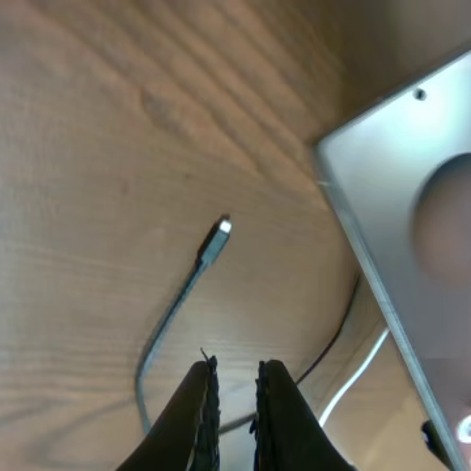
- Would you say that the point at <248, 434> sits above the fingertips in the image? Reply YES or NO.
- NO
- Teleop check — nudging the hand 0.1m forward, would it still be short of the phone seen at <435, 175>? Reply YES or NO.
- NO
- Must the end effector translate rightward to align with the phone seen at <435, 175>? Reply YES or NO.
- YES
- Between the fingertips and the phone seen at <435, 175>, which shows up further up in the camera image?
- the phone seen at <435, 175>
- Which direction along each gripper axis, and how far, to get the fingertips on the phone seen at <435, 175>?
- 0.067m right; 0.029m up; 0.061m forward
